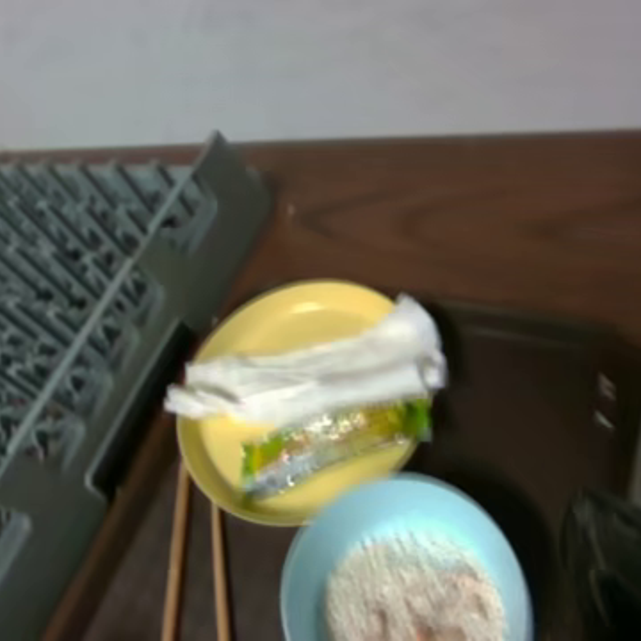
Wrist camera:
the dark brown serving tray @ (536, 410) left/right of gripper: Right
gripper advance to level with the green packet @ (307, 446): 23.5 centimeters
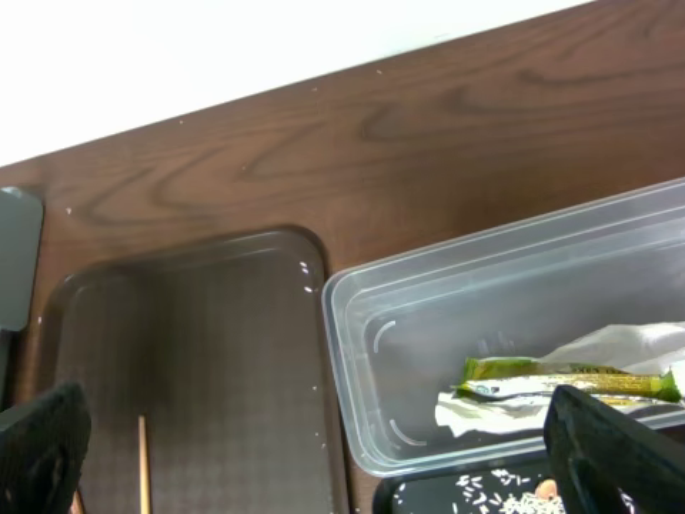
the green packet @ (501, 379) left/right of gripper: Right
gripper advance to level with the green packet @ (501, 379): 18.6 centimeters
